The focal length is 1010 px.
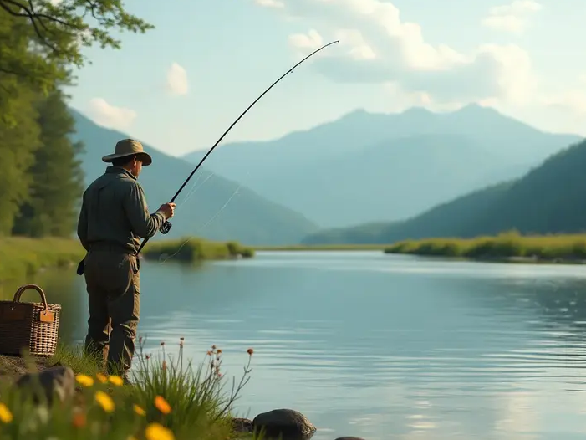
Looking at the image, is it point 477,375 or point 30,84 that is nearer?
point 477,375

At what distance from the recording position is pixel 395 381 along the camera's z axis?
11.1 m

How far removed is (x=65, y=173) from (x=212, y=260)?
10849 mm

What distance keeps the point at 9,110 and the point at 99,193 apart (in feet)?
38.8

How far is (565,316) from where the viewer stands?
20531 millimetres

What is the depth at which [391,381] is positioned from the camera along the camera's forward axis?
11.1 m

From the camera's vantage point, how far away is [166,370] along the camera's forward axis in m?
7.03

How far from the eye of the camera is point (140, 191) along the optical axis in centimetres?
846

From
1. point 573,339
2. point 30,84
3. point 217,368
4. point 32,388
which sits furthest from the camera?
point 30,84

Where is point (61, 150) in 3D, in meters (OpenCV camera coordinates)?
(-14.47, -4.36, 63.04)

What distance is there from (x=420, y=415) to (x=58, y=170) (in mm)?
55851

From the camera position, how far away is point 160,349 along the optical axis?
538 inches

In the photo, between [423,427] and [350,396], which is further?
[350,396]

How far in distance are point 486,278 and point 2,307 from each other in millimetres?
30285

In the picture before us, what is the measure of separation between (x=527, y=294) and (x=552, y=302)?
352 centimetres

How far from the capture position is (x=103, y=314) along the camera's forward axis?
8870 mm

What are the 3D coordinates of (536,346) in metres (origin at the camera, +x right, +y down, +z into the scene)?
(3.61, 1.88, 14.94)

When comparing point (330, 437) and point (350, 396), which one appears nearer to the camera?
point (330, 437)

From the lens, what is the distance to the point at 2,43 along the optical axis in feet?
66.6

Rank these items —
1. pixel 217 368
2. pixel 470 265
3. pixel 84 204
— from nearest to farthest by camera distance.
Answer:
pixel 217 368
pixel 84 204
pixel 470 265

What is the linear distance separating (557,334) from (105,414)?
12.3 metres

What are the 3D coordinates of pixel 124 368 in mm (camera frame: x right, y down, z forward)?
(-1408, 1243, 8437)

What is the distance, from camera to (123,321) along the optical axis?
8.55m
